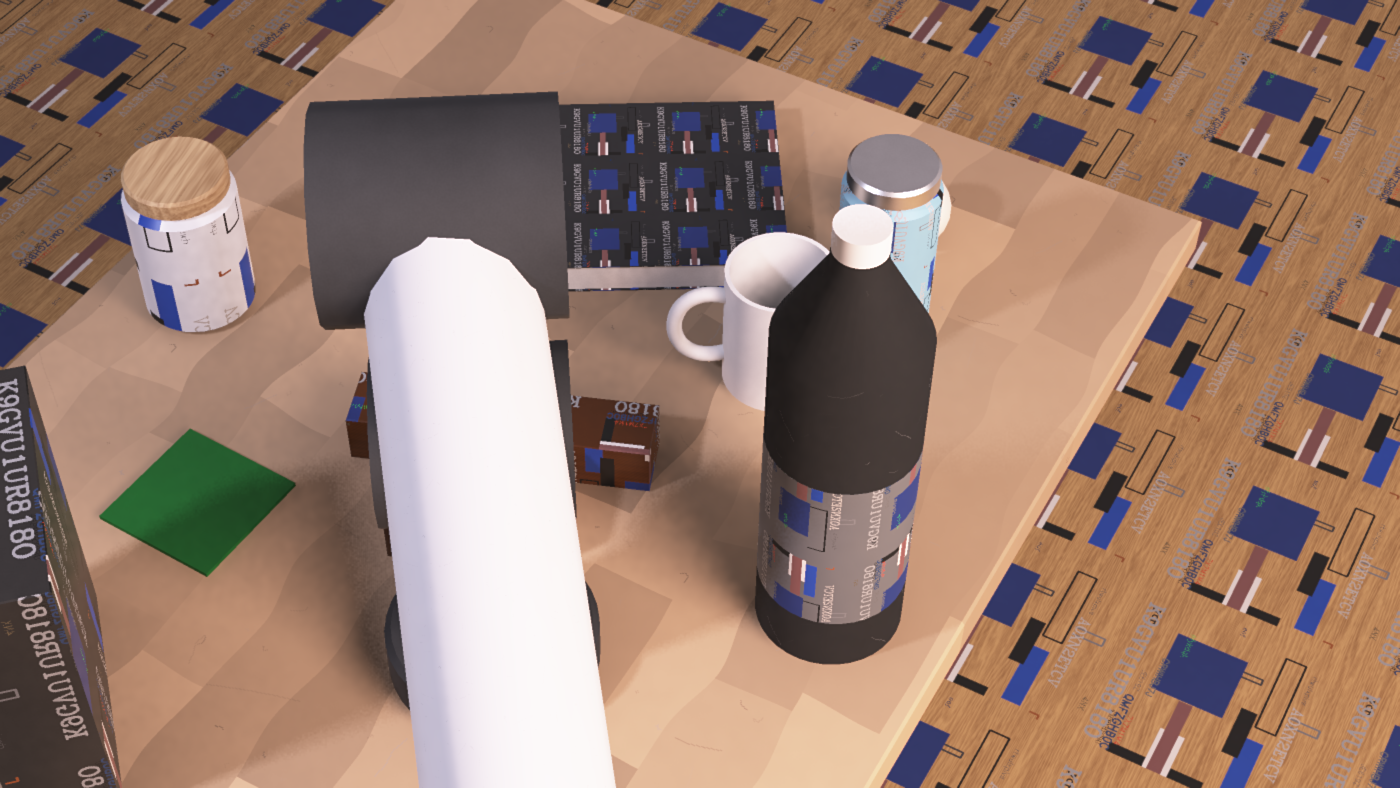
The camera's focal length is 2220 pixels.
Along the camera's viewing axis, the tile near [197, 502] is 138 cm out.
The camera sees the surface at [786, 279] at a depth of 144 cm.
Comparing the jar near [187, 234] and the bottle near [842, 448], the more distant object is the jar.
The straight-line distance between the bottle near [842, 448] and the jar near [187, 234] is 49 cm.
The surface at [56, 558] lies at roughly 114 cm from the camera.
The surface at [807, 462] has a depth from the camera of 118 cm.
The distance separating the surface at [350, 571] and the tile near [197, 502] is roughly 11 cm.
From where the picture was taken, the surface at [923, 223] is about 139 cm away.
